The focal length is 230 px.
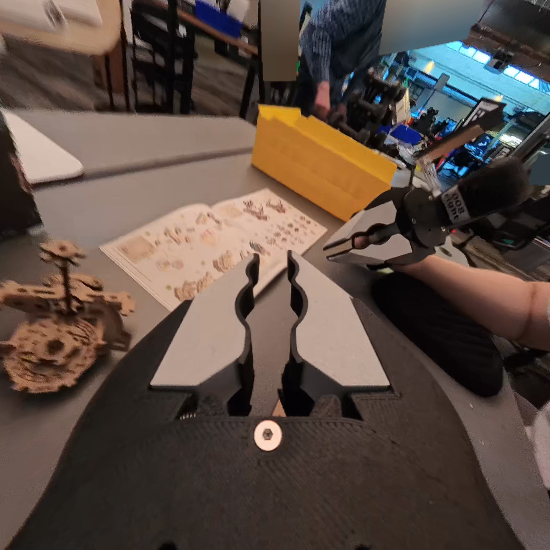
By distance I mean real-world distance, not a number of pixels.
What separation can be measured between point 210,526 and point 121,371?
4.7 cm

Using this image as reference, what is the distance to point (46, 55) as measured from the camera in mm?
2356

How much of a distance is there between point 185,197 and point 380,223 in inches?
10.24

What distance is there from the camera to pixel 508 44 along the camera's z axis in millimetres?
4027

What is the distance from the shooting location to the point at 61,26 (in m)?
0.186

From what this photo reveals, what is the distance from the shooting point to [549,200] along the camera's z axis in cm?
190.1

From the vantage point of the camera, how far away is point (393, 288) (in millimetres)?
329

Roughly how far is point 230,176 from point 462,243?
257.6 centimetres

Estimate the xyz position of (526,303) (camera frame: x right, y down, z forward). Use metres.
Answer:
(0.352, 0.040, 0.324)

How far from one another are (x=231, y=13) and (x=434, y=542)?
8.291ft

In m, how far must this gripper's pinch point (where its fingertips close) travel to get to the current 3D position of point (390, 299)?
0.227

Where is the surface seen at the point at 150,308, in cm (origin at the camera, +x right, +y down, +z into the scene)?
(-10.8, 2.9, 19.9)

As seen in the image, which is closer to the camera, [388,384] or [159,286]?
[388,384]

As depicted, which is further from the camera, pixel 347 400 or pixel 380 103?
pixel 380 103

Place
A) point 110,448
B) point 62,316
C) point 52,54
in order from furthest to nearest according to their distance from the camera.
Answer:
point 52,54
point 62,316
point 110,448

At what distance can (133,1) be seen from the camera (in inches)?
68.54

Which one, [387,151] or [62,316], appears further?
[387,151]

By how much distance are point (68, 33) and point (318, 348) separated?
327mm

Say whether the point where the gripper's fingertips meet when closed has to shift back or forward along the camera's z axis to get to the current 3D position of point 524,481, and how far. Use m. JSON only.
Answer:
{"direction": "forward", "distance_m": 0.065}

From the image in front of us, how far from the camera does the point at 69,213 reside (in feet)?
0.769

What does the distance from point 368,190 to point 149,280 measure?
379 millimetres

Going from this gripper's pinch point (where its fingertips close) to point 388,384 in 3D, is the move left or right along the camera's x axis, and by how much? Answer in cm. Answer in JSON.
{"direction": "right", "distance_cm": 3.2}

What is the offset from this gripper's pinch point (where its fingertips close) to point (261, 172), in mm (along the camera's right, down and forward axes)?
(-27, -204, 335)

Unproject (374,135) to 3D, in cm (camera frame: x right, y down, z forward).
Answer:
(46.2, -64.7, 107.3)

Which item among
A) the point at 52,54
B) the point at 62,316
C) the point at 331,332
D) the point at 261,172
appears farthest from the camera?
the point at 52,54

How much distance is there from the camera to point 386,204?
26.9cm

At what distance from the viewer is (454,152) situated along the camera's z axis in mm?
4717
